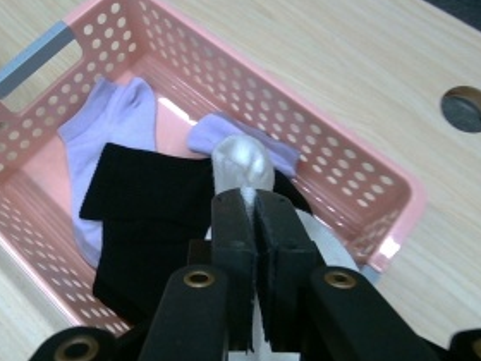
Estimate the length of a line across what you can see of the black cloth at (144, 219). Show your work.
Physical size ~ 14.2 cm
Edges: (129, 320), (155, 153)
Apparent size = sqrt((155 - 129)**2 + (320 - 153)**2) = 169 px
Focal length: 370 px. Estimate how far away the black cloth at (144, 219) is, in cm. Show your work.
Distance from the camera = focal length * physical size / apparent size = 370 * 14.2 / 169 = 31.1 cm
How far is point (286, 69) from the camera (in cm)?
36.6
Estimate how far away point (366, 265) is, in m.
0.22
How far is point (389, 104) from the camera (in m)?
0.35
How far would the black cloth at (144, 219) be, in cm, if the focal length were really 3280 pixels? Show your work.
Distance from the camera = focal length * physical size / apparent size = 3280 * 14.2 / 169 = 275.6 cm
